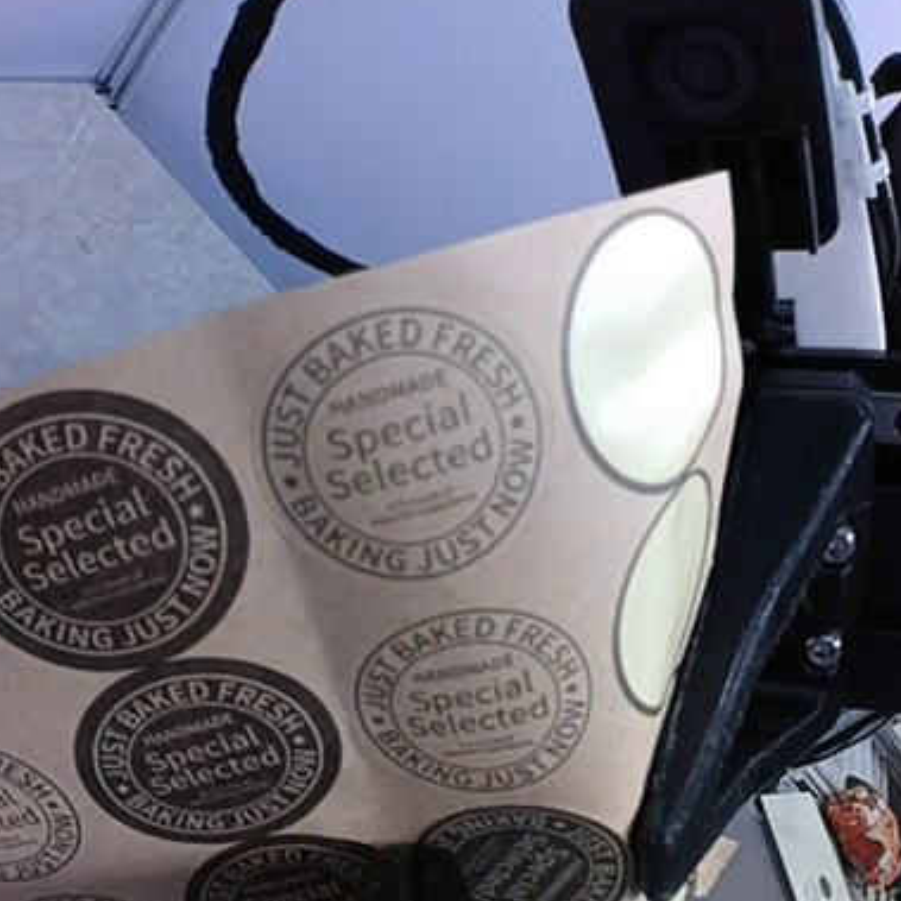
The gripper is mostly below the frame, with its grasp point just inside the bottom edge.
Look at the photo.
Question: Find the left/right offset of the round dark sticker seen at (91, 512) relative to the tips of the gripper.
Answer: 2.8 cm left.

